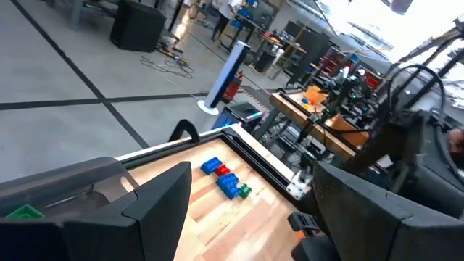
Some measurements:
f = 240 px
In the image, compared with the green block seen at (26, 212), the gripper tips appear higher.
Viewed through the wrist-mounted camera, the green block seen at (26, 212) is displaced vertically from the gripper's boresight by 0.166 metres down.
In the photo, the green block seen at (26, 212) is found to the left of the gripper.
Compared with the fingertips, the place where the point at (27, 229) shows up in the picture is lower.
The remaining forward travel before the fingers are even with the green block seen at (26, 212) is 0.175 metres.
